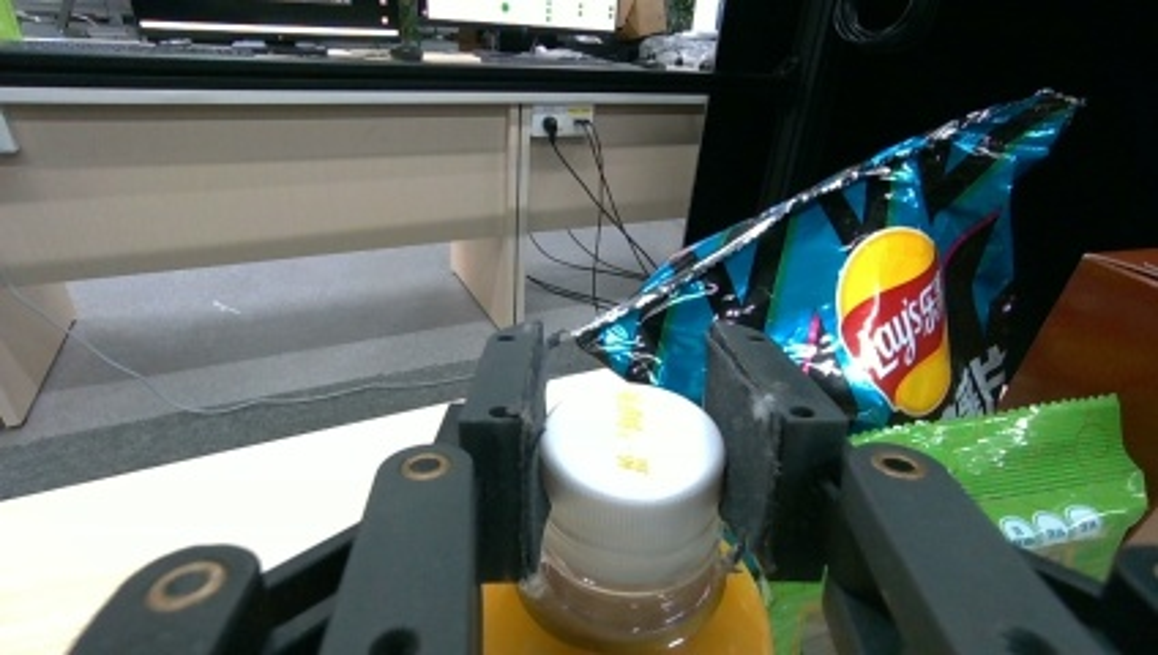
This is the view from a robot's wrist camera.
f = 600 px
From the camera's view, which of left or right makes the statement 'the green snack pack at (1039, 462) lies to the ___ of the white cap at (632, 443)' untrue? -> Left.
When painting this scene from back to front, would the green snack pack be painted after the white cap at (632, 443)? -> No.
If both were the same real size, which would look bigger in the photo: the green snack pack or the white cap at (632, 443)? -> The white cap.
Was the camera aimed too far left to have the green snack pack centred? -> Yes.
